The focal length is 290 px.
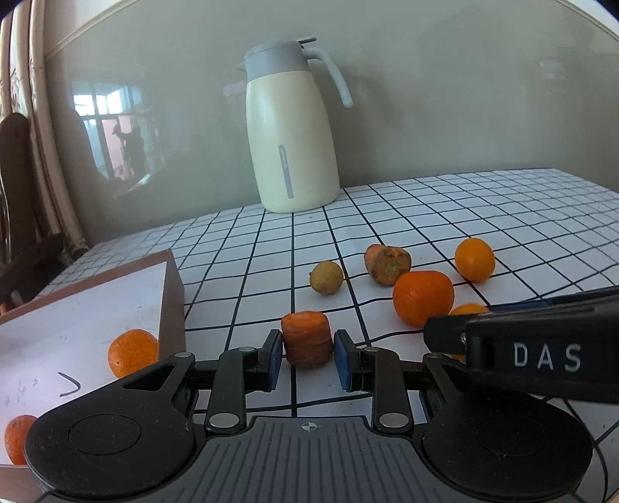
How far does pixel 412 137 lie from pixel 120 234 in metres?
0.686

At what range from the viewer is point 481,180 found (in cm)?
46.3

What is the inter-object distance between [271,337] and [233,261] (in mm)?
201

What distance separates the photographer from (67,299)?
22.0 centimetres

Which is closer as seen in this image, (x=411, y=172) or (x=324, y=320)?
(x=324, y=320)

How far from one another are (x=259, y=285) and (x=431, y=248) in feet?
0.558

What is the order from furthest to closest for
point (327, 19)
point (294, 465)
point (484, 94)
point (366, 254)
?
point (484, 94) → point (327, 19) → point (366, 254) → point (294, 465)

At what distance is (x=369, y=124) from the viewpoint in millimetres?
505

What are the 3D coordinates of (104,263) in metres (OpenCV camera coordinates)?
(-0.352, -0.007, 0.407)

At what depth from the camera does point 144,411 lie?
57 mm

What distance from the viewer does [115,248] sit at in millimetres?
472

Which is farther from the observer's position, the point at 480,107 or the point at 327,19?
the point at 480,107

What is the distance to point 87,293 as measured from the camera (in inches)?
8.93

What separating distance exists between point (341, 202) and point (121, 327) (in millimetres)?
358

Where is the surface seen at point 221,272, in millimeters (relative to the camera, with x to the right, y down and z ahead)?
(-95, 5, 302)

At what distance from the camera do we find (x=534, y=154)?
520 millimetres

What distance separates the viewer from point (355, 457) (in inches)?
1.94

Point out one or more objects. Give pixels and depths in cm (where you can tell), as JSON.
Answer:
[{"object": "short carrot chunk", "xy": [306, 337], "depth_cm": 14.7}, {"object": "cream thermos jug", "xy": [290, 128], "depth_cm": 38.0}, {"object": "brown box", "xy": [170, 294]}]
